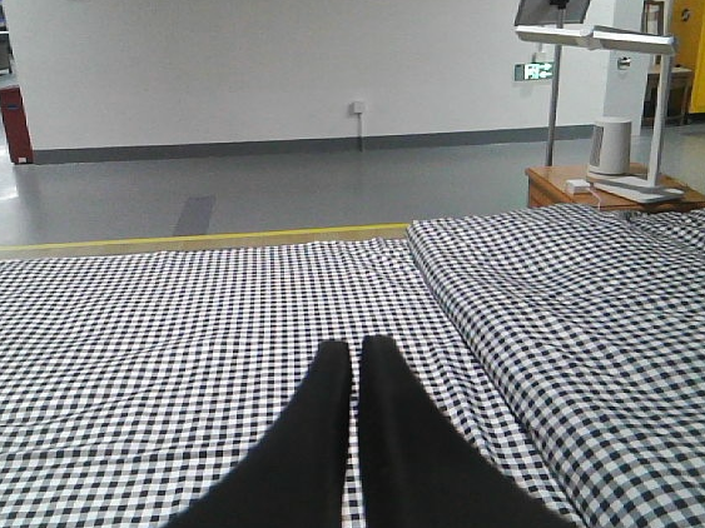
Which has more distance from the camera: the checked sheet seen at [157, 329] or the spot at pixel [216, 507]? Answer: the checked sheet seen at [157, 329]
Estimate depth: the spot at pixel [519, 275]. Round it. Answer: around 117 cm
is the spot at pixel [339, 110] further away than 700 cm from cam
Answer yes or no. Answer: no
Is the spot at pixel [665, 217] nearer the camera than the spot at pixel [486, 333], or is it the reverse? Answer: the spot at pixel [486, 333]
closer to camera: the spot at pixel [656, 437] or the spot at pixel [221, 278]? Answer: the spot at pixel [656, 437]
